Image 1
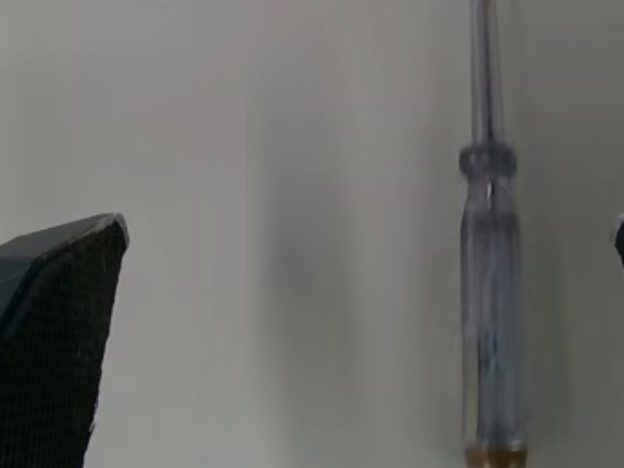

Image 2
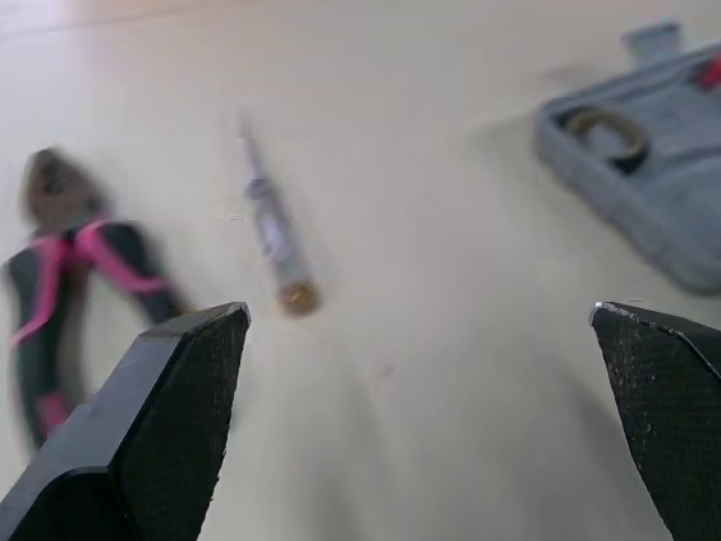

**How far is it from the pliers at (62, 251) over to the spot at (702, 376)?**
About 19.9 cm

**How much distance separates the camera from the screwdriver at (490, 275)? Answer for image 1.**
About 15.5 cm

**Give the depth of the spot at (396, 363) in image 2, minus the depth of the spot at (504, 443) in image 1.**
2.6 cm

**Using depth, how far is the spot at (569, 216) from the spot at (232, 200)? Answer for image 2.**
About 15.0 cm

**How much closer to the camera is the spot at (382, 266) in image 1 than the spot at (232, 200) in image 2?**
6.1 cm

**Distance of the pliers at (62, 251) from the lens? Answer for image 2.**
About 18.7 cm

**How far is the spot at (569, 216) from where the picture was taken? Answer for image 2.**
About 22.1 cm

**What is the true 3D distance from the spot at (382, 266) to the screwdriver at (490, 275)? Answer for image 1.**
About 2.4 cm

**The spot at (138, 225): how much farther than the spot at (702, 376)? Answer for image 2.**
About 14.4 cm

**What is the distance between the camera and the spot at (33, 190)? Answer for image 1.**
About 16.1 cm

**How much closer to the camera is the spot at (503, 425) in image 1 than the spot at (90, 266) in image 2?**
4.3 cm

